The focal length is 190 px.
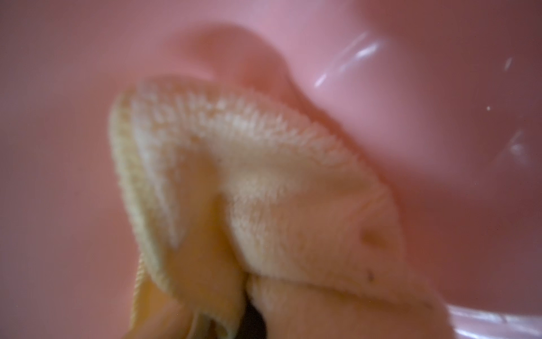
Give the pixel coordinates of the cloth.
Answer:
(264, 176)

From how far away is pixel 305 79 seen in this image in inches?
2.50

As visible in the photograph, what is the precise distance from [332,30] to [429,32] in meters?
0.025

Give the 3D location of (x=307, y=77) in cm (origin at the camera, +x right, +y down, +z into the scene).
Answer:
(1.2, -2.8, 6.3)

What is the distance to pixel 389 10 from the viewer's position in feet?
0.169

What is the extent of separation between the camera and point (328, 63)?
2.36 inches

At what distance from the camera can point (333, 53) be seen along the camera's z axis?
0.058 metres

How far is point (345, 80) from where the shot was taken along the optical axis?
61 mm

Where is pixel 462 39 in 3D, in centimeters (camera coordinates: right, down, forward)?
(5.0, -3.2, 5.0)

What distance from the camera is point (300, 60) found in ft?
0.200

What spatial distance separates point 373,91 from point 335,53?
16 mm

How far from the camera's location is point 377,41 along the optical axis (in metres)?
0.055

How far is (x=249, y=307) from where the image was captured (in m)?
0.074
